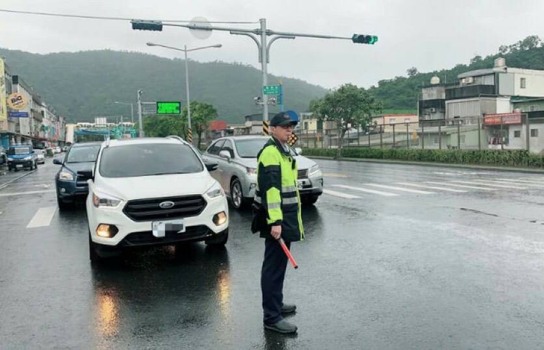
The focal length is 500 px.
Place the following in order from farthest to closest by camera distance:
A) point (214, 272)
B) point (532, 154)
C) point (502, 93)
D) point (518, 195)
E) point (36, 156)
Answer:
point (502, 93)
point (36, 156)
point (532, 154)
point (518, 195)
point (214, 272)

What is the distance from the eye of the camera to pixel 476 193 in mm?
14078

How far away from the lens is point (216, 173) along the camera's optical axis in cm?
1369

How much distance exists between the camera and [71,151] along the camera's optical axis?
1446cm

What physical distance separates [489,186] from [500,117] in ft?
52.0

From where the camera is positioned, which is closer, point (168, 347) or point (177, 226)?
point (168, 347)

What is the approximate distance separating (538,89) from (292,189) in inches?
2877

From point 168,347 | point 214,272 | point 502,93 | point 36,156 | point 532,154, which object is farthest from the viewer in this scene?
point 502,93

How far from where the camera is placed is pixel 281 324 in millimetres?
4445

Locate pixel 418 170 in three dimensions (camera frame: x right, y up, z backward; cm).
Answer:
(730, 23, -2498)

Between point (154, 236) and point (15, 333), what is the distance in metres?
2.24

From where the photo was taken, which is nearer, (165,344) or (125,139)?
(165,344)

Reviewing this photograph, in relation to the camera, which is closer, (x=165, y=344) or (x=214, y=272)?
(x=165, y=344)

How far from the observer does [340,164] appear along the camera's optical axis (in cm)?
3189

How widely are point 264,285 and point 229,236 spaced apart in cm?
414

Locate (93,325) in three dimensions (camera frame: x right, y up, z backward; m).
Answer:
(-1.65, -1.40, -4.67)

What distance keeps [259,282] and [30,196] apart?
41.1 ft

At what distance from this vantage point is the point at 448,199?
42.5ft

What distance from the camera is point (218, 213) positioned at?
700 centimetres

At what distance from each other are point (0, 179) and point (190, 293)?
2437cm

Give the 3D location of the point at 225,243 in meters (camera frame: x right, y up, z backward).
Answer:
(-0.71, -1.04, -7.66)

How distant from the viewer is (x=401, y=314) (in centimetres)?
479

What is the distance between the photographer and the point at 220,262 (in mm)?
6934
